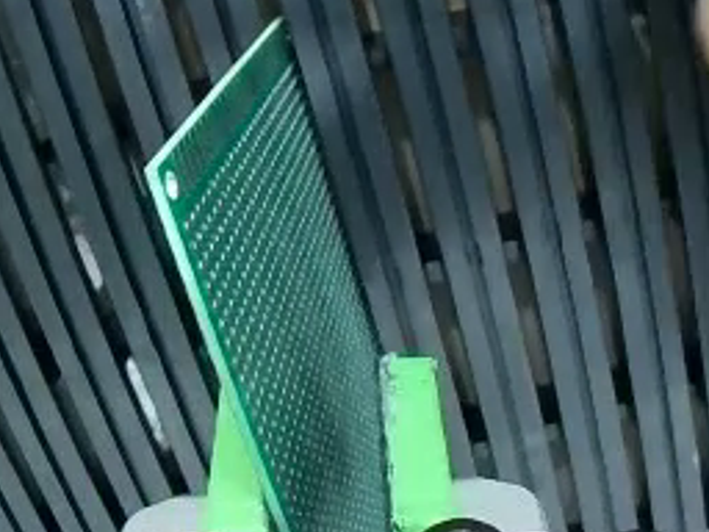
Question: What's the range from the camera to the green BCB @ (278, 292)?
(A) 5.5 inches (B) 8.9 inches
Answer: A

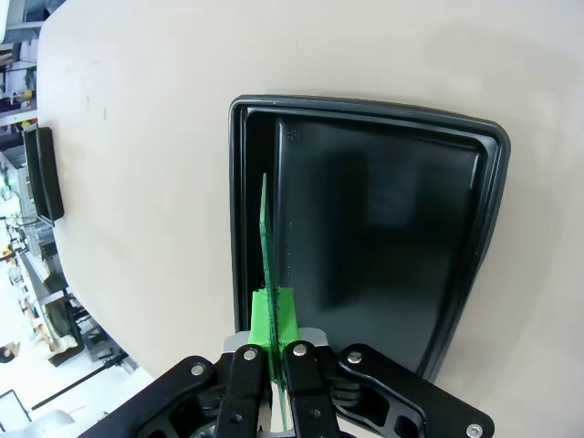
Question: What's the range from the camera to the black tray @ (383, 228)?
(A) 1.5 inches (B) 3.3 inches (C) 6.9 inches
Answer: C

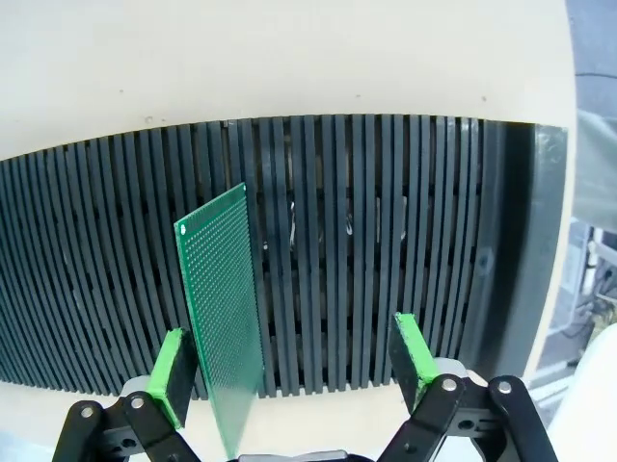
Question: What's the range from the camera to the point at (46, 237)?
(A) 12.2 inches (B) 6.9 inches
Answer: B

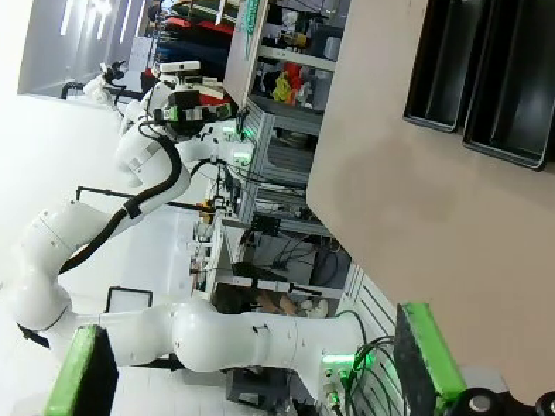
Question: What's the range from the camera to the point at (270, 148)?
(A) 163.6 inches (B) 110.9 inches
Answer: B

